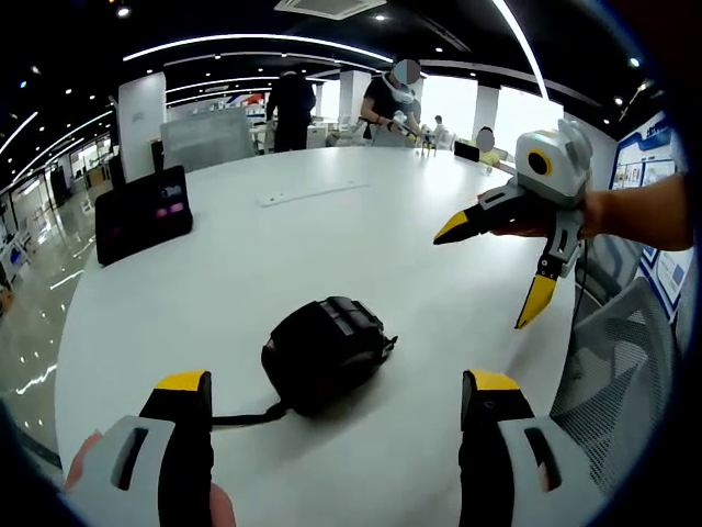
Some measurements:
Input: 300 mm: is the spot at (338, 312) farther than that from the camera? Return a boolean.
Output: false
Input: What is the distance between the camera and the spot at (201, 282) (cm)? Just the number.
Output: 26.7
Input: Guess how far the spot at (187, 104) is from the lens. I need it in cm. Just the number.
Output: 374.6
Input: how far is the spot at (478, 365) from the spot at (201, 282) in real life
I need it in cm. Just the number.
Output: 34.7
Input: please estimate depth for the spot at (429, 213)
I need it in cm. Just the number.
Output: 49.1
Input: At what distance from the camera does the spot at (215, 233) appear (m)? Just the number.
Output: 0.368
